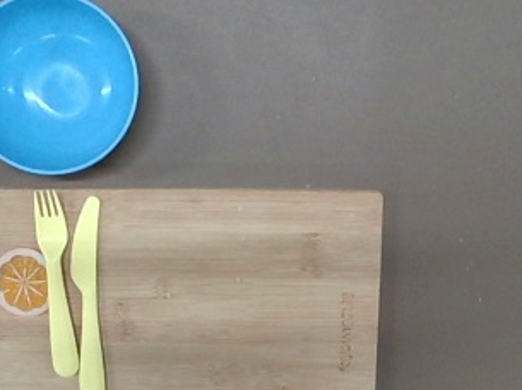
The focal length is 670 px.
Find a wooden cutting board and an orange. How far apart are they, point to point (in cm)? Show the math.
Wooden cutting board: pixel (240, 293), depth ≈ 54.4 cm
Orange: pixel (19, 288), depth ≈ 54.7 cm
Difference in the image plane ≈ 18.2 cm
Depth difference = 54.7 - 54.4 = 0.3 cm
Total distance = sqrt(difference in the image plane^2 + depth difference^2) = sqrt(18.2^2 + 0.3^2) = 18.2 cm
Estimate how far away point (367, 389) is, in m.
0.552
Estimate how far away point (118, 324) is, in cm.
55.3
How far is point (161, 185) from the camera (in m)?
0.547
